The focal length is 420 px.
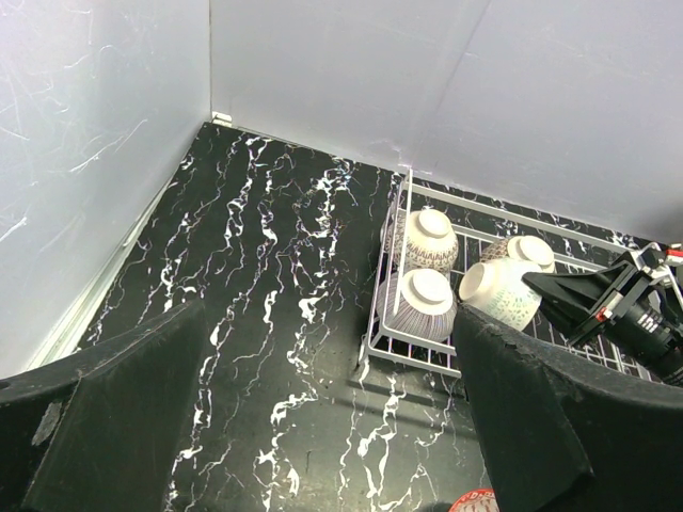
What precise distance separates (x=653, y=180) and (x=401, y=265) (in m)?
0.595

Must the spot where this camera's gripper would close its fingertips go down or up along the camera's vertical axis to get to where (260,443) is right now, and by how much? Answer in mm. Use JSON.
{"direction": "down", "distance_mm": 186}

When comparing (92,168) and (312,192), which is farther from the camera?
(312,192)

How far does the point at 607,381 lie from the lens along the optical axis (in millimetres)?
77

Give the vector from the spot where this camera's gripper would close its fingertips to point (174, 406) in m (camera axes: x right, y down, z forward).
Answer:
(-0.044, 0.024, -0.029)

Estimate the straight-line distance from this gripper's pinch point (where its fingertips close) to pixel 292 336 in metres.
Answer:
0.413

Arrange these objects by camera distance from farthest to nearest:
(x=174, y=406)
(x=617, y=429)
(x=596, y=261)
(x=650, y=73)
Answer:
(x=596, y=261), (x=650, y=73), (x=174, y=406), (x=617, y=429)

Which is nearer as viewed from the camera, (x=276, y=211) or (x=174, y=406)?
(x=174, y=406)

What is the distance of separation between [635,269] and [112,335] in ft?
1.966

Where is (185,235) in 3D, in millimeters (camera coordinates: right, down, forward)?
(-217, -35, 610)

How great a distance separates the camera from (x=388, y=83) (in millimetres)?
710

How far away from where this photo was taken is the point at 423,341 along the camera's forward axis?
0.465 meters

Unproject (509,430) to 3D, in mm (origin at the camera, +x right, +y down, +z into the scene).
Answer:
(43, 42, 101)

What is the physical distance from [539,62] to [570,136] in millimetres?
153

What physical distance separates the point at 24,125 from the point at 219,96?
447mm

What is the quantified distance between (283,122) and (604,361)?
67.9cm

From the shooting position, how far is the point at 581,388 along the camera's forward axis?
73 millimetres

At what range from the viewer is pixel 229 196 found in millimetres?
676

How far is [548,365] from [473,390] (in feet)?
0.140

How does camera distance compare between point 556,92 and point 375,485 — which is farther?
point 556,92

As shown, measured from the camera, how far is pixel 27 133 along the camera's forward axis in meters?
0.375

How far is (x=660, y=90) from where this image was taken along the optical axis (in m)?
0.654

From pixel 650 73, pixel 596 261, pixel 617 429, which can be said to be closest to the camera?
pixel 617 429

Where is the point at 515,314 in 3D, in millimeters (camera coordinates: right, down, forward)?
(217, 66, 495)

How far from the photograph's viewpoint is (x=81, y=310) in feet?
1.674

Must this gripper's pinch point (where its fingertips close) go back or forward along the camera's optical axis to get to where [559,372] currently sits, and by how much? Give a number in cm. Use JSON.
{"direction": "back", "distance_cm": 6.7}

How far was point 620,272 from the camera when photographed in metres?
0.462
